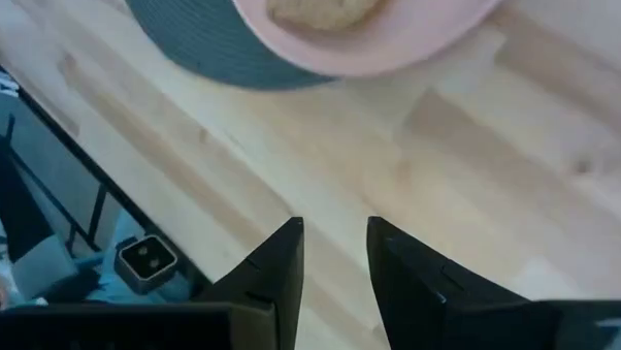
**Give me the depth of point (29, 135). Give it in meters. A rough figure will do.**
Approx. 0.47 m

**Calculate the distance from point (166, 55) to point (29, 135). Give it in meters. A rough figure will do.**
Approx. 0.31 m

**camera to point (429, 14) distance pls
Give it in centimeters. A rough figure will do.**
Approx. 19 cm

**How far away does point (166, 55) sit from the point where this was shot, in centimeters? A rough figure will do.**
Approx. 31 cm

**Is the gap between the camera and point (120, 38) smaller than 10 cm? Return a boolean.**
False

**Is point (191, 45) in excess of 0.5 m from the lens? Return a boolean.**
False

